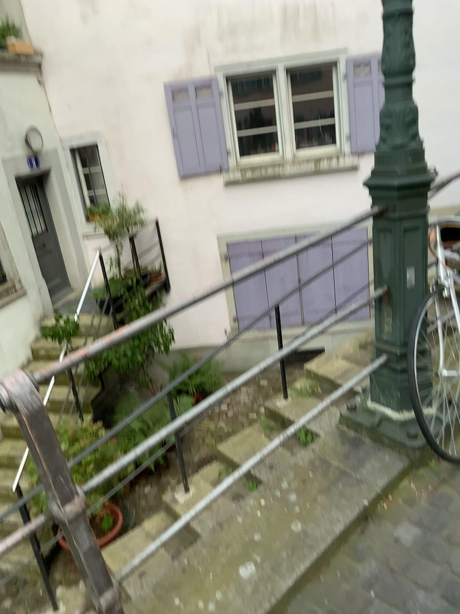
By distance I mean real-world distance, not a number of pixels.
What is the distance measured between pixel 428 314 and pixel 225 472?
7.56ft

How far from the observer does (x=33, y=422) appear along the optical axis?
1094mm

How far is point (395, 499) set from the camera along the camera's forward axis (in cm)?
188

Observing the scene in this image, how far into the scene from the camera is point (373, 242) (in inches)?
75.6

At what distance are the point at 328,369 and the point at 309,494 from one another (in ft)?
8.66

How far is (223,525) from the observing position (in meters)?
1.84

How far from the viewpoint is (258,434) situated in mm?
3980

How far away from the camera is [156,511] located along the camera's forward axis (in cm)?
378

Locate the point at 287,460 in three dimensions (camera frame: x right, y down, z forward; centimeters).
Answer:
(23, 64, 209)

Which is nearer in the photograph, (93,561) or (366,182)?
(93,561)

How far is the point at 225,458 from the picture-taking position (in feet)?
12.9

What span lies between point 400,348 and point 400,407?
0.27 metres

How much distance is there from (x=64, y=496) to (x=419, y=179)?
148cm

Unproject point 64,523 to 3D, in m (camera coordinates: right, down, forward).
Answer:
(-0.39, 0.51, 1.20)

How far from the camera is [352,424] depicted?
214cm

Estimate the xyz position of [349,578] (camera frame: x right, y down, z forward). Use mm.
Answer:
(380, 871, 1624)

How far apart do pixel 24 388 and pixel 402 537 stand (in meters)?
1.36

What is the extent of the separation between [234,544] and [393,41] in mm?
1779

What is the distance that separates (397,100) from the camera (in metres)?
1.74
